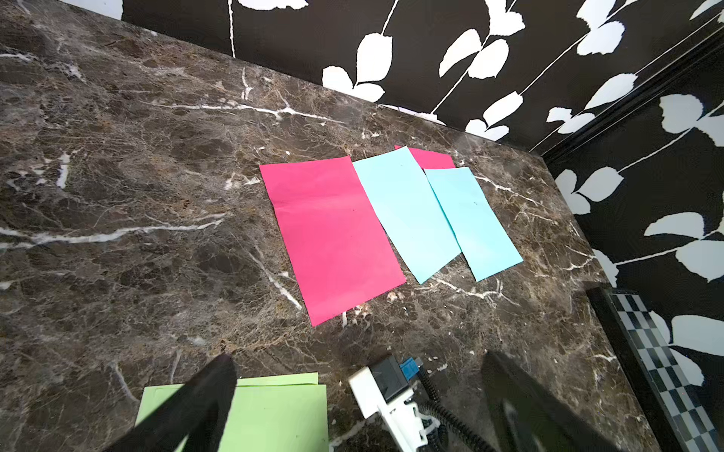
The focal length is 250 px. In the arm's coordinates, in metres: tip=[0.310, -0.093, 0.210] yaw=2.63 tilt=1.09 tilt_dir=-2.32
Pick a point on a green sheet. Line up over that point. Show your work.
Green sheet: at (277, 413)
Where the gripper would land: (274, 382)
Error right in the image ≈ 0.007 m
Error up in the image ≈ -0.023 m
Image right, in the arm's axes = (cos(yaw), sin(yaw)) = (cos(2.63), sin(2.63)) = (-0.872, 0.490)
Image up, in the arm's axes = (-sin(yaw), cos(yaw)) = (-0.490, -0.872)
Move = error right * image right + error up * image up = 0.007 * (-0.872, 0.490) + (-0.023) * (-0.490, -0.872) = (0.005, 0.023) m
New position = tip + move = (0.310, -0.093) + (0.005, 0.023) = (0.315, -0.070) m
Length of the move = sqrt(0.005^2 + 0.023^2) = 0.024 m
Lined up before the move (within 0.02 m)? 0.024 >= 0.02, so no
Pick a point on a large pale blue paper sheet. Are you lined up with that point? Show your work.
Large pale blue paper sheet: at (393, 179)
Where the gripper would land: (274, 382)
Error right in the image ≈ 0.156 m
Error up in the image ≈ 0.288 m
Image right, in the arm's axes = (cos(yaw), sin(yaw)) = (cos(2.63), sin(2.63)) = (-0.872, 0.490)
Image up, in the arm's axes = (-sin(yaw), cos(yaw)) = (-0.490, -0.872)
Move = error right * image right + error up * image up = 0.156 * (-0.872, 0.490) + 0.288 * (-0.490, -0.872) = (-0.277, -0.175) m
New position = tip + move = (0.310, -0.093) + (-0.277, -0.175) = (0.033, -0.268) m
Length of the move = sqrt((-0.277)^2 + (-0.175)^2) = 0.328 m
Lined up (within 0.02 m)? 0.328 >= 0.02, so no
